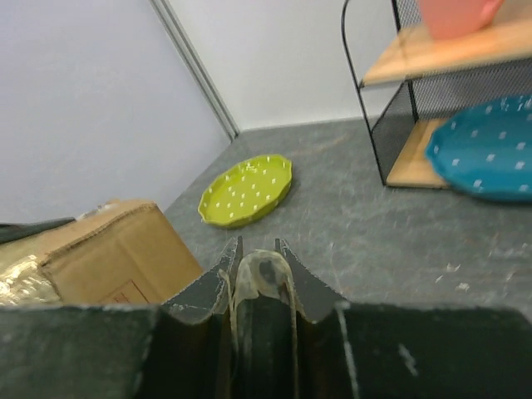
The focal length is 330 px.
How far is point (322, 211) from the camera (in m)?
0.498
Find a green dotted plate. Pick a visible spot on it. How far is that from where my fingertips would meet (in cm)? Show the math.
Where the fingertips would meet: pixel (260, 245), depth ≈ 14.9 cm
Green dotted plate: pixel (248, 190), depth ≈ 62.5 cm
Ahead = object depth − fingertip depth = 62.5 − 14.9 = 47.6 cm
Right of the fingertips ≈ -2.9 cm
Down from the fingertips ≈ -3.9 cm
Total distance = √(ahead² + right² + down²) = √(47.6² + (-2.9)² + (-3.9)²) = 47.8 cm
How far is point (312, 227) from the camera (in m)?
0.482
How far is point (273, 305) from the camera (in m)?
0.079
